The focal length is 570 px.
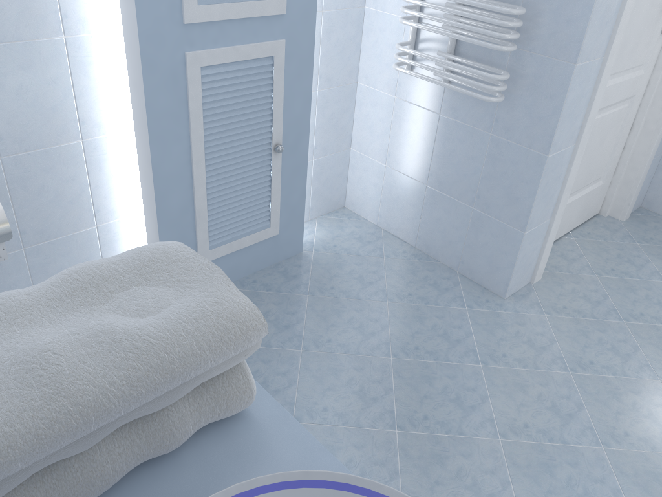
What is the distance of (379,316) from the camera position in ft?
7.58

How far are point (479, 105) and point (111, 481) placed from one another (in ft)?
6.66

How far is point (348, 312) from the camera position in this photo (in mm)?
2314

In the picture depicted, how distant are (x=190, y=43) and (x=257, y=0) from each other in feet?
0.92

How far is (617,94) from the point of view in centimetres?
260

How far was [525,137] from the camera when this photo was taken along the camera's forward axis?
2.15 metres

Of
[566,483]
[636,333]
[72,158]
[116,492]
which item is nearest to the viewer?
[116,492]

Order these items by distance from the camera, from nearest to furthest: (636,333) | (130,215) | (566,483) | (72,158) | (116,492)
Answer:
(116,492), (566,483), (72,158), (130,215), (636,333)

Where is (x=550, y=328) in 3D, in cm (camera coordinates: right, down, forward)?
(89, 32, 233)

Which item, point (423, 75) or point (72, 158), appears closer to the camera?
point (72, 158)

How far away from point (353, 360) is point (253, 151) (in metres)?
0.87

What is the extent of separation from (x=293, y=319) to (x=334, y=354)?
244 millimetres

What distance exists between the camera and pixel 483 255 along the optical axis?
8.14ft

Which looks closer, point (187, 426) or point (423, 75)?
point (187, 426)

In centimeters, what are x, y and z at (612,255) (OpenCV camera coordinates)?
(140, 3, 285)

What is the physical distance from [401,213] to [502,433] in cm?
120

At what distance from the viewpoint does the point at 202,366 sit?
22.8 inches

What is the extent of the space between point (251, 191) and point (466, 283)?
1.03 meters

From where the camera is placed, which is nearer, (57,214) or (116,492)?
(116,492)

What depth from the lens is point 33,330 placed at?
569 millimetres

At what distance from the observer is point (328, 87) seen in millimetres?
2582

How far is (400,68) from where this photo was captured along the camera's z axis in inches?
91.0

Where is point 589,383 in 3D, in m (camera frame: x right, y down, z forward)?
(0.94, 0.49, 2.08)
